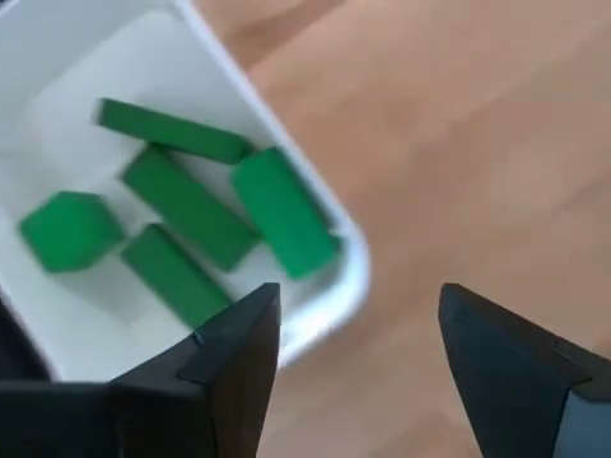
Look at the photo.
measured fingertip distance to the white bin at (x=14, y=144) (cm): 22.4
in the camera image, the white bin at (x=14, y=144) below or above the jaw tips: above
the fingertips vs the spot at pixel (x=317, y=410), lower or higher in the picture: higher
